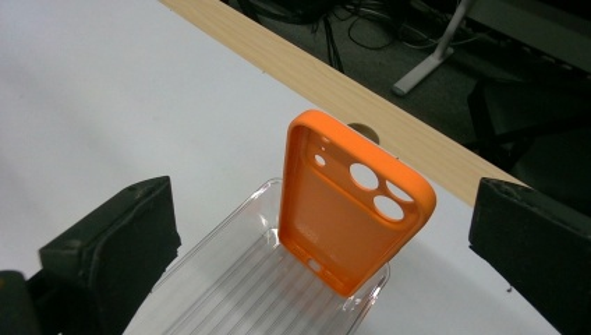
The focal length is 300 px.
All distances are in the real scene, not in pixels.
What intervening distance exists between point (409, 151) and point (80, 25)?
1.552 ft

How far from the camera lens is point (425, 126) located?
0.393 meters

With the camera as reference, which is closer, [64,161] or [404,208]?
[404,208]

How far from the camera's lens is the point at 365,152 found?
12.7 centimetres

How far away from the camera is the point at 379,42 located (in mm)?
1597

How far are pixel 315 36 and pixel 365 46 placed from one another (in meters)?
0.266

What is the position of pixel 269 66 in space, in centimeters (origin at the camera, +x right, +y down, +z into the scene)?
(-3.6, -14.4, 43.3)

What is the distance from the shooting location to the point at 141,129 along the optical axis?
0.323 metres

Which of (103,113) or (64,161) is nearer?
(64,161)

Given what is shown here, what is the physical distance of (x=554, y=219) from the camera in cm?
6.6

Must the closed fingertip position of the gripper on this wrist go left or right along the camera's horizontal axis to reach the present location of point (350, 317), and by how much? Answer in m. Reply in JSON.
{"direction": "right", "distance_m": 0.034}

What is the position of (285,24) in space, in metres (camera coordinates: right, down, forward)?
(-0.053, -0.765, 1.624)

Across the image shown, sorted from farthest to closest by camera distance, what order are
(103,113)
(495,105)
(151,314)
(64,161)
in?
1. (495,105)
2. (103,113)
3. (64,161)
4. (151,314)

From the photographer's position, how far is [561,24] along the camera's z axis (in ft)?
3.735

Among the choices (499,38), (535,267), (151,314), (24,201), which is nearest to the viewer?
(535,267)

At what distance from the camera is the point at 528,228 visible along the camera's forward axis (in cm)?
7.1

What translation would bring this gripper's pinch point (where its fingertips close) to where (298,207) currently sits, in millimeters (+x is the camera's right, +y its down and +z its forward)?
(-6, 21, 97)

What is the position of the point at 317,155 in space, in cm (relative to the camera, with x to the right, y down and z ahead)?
(1.3, -0.7, 17.7)

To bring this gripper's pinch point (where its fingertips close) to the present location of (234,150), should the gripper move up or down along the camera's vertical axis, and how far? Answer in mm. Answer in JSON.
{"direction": "up", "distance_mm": 24}

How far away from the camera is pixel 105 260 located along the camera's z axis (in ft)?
0.183

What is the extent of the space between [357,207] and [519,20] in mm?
1494

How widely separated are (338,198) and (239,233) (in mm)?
122

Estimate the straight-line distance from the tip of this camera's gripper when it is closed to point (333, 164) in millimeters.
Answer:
49

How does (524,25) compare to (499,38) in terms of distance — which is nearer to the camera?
(524,25)

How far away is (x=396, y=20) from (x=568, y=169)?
126.6 centimetres

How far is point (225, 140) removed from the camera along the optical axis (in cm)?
32.4

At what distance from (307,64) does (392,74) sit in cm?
114.6
